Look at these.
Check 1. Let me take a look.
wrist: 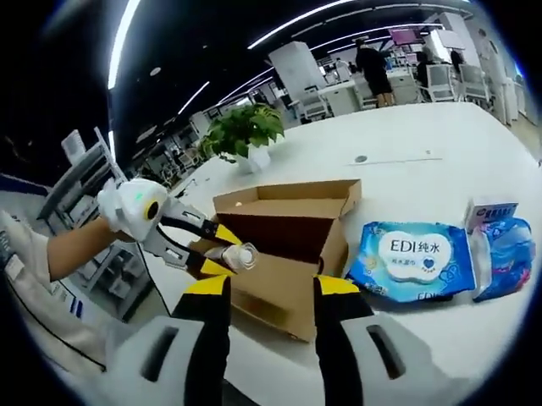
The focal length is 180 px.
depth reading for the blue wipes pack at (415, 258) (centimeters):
16
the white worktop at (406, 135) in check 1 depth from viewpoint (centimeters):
44
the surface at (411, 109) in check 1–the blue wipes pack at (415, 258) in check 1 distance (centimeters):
82
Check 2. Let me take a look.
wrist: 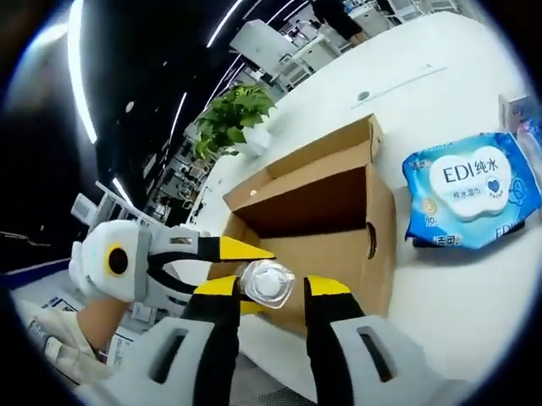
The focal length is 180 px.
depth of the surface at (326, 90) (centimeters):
55
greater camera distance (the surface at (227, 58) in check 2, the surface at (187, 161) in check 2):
surface at (187, 161) in check 2
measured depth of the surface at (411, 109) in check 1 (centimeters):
58
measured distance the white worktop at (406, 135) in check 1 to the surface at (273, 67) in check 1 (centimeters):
566
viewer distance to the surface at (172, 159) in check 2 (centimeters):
555
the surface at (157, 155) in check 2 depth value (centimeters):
513
